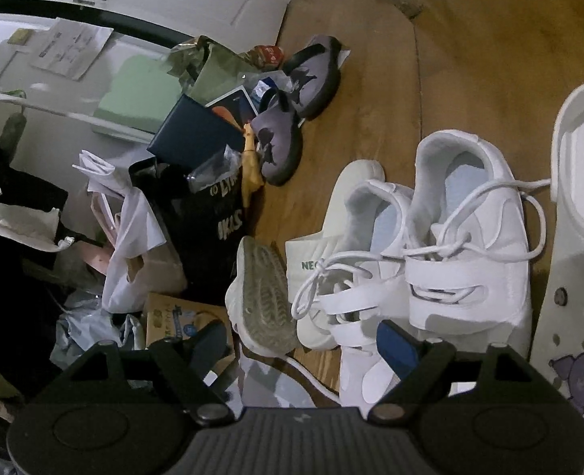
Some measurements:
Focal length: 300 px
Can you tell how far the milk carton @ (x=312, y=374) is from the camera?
I can't see the milk carton here.

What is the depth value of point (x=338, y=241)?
about 328 millimetres

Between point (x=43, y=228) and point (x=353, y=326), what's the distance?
about 669 millimetres

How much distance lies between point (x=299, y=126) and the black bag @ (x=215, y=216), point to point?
about 282 millimetres

